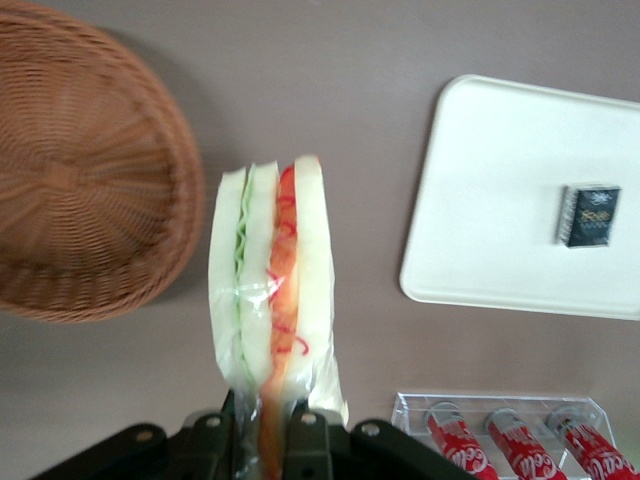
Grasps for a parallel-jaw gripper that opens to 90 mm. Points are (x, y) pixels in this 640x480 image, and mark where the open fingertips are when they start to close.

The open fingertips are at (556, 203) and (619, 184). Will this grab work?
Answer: Yes

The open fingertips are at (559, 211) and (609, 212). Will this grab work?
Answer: Yes

